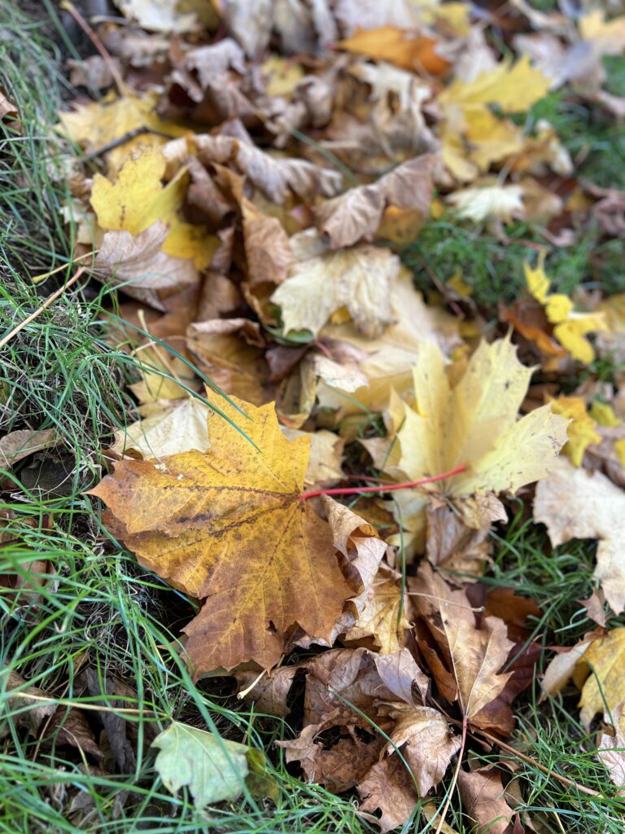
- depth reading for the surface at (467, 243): 776 millimeters
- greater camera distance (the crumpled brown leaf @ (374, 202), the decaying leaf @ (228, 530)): the crumpled brown leaf
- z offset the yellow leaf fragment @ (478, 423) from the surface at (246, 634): 111 millimeters
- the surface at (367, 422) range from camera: 659 millimeters
